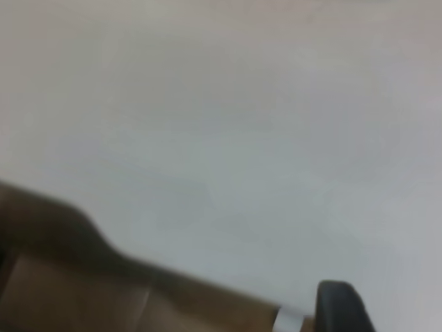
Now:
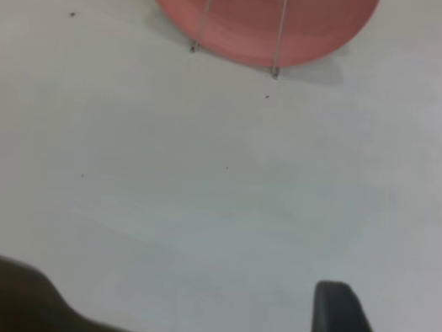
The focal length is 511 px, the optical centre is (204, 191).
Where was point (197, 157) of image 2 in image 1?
[234, 89]
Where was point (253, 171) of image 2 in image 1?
[294, 102]
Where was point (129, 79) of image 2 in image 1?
[161, 5]
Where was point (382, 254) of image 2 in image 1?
[430, 188]
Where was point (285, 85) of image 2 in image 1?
[330, 5]
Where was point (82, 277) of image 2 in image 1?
[122, 214]
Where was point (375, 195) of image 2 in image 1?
[424, 125]
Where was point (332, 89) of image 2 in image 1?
[381, 8]
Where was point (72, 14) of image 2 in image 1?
out of view
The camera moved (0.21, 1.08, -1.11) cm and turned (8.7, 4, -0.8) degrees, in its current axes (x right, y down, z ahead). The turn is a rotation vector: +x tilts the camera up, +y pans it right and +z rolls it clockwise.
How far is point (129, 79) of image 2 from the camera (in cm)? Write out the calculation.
Same point in image 1: (161, 5)
Lens distortion: small
Corrected for the turn = (161, 5) rotated by (-8.7, -4, 0.8) degrees = (129, 87)
Disparity in y = 87 - 79 = 8 px, too small to triangulate
Depth by eye ≈ 48.0 cm
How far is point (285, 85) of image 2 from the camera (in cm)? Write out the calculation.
Same point in image 1: (330, 5)
Lens distortion: small
Corrected for the turn = (330, 5) rotated by (-8.7, -4, 0.8) degrees = (290, 92)
Disparity in y = 92 - 85 = 7 px, too small to triangulate
Depth by eye ≈ 49.2 cm
